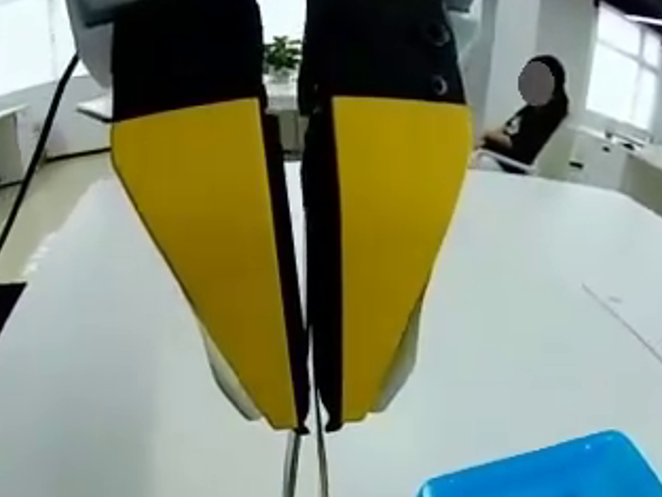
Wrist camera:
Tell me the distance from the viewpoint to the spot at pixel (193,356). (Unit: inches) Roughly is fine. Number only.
11
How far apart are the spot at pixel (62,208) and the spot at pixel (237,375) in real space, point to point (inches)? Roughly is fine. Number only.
130
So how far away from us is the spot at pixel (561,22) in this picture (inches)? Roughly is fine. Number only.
149
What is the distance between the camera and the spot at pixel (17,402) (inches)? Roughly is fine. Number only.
9
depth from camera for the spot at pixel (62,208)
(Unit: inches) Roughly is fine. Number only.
109
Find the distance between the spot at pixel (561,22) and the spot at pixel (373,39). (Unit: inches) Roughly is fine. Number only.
199
